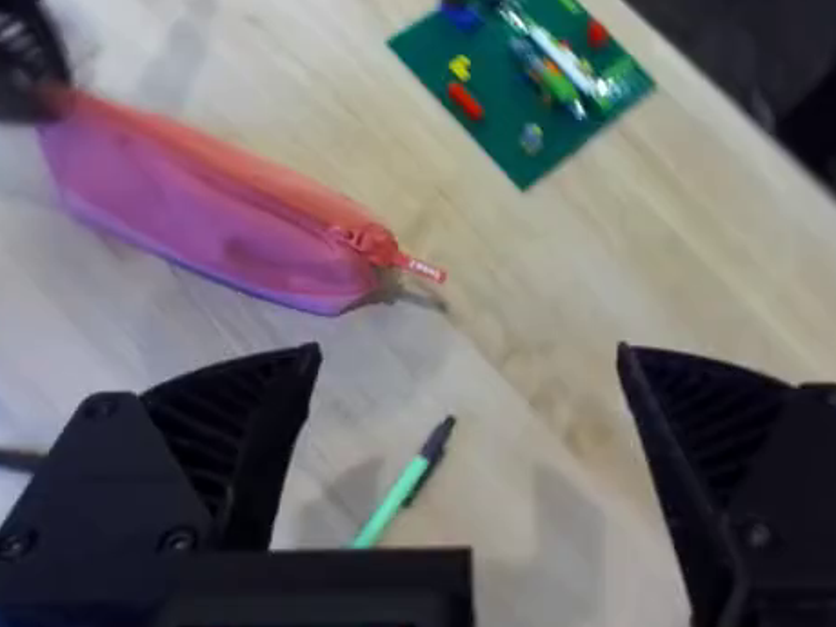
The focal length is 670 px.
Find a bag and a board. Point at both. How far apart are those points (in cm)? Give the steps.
Bag: pixel (224, 211), depth: about 37.9 cm
Board: pixel (433, 42), depth: about 53.0 cm
Difference across the image: about 19.1 cm
Depth difference = 53.0 - 37.9 = 15.1 cm
Distance = sqrt(difference across the image^2 + depth difference^2) = sqrt(19.1^2 + 15.1^2) = 24.3 cm
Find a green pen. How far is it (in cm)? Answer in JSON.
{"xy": [413, 478], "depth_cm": 42.0}
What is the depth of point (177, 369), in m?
0.424
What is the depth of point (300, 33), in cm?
51.6
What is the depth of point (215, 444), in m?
0.137
